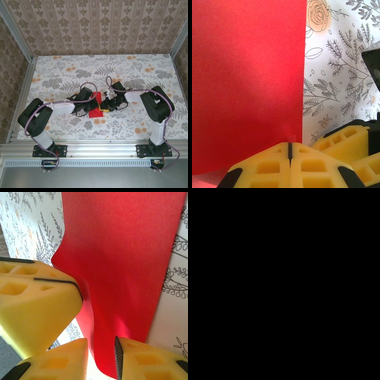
**Question:** What's nearer the camera in this picture, the spot at pixel (168, 297) or the spot at pixel (80, 238)? Answer in JSON.
**Answer:** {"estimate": "spot at pixel (168, 297)"}

**Question:** Depth of the sheet at (130, 251) from the viewer? In inches, please. Answer in JSON.
**Answer:** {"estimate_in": 2.9}

**Question:** Camera-to-spot at pixel (87, 236) range? In inches, please. Answer in JSON.
**Answer:** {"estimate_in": 4.0}

**Question:** Could you estimate how far the spot at pixel (43, 286) is from the camera? In inches, please. Answer in JSON.
**Answer:** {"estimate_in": 2.9}

